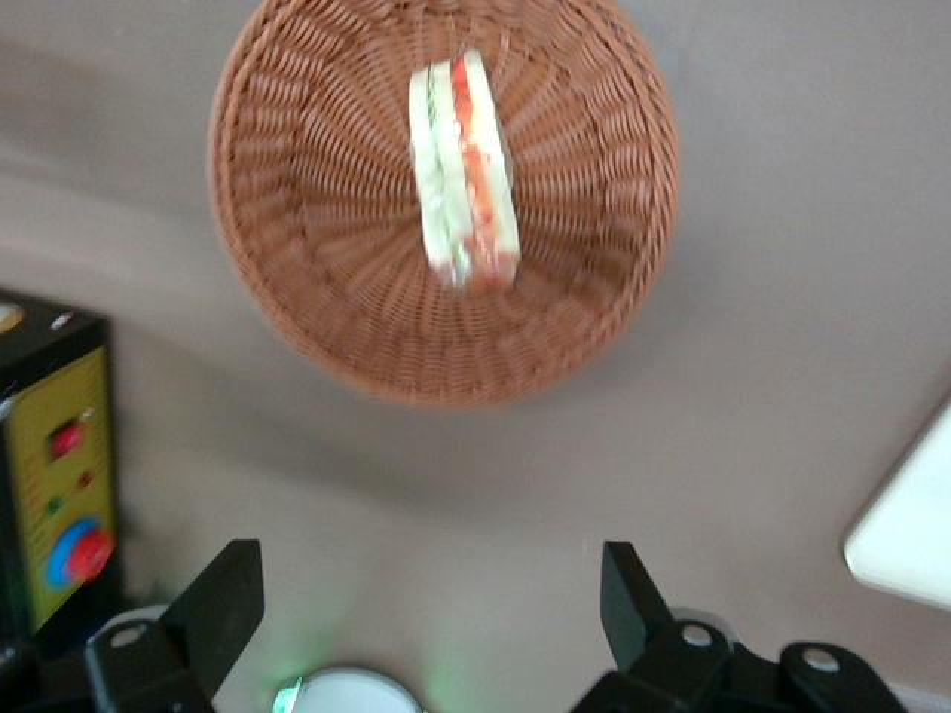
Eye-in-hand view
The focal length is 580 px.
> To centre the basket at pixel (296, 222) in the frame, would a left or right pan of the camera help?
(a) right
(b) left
b
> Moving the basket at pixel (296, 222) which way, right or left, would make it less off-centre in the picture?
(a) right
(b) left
a
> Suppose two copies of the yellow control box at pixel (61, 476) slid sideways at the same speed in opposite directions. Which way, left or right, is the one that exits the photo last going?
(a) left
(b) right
b
